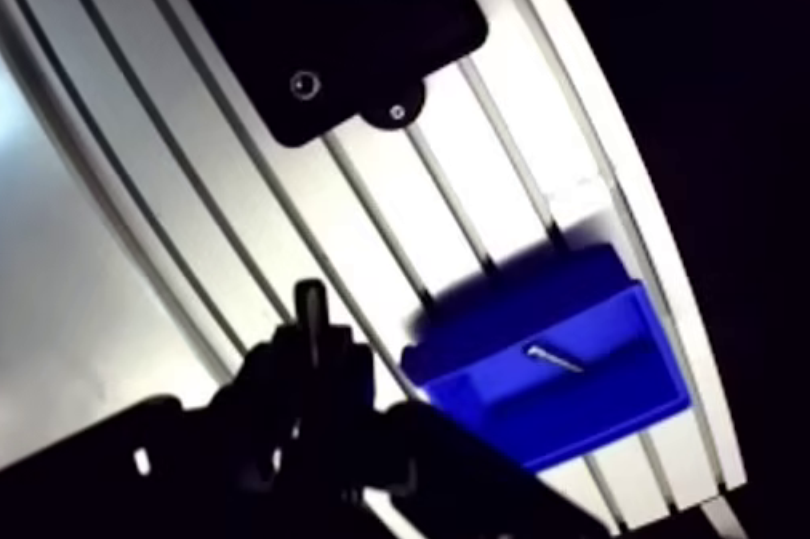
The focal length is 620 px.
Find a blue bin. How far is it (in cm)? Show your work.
Location: (551, 402)
Edges: (505, 285), (578, 454)
Size in the image = √((578 - 505)² + (454 - 285)²) = 184 px
Physical size ≈ 12.5 cm
Distance = focal length × physical size / size in the image = 620 × 12.5 / 184 = 42.1 cm
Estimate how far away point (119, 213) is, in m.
0.42
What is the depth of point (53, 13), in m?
0.35
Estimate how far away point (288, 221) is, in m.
0.41
